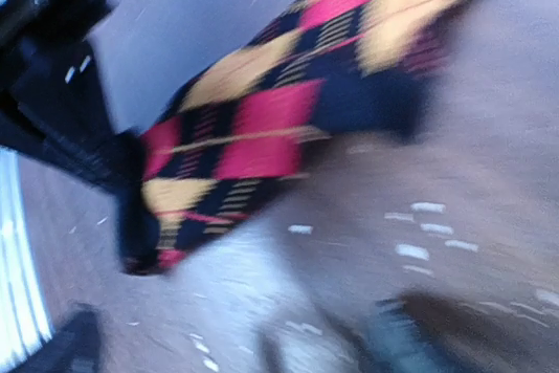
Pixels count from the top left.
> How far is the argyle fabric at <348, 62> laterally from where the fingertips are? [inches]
Right: 1.8 inches
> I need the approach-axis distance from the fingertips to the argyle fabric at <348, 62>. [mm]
Around 72 millimeters
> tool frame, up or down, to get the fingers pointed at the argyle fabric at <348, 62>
Up
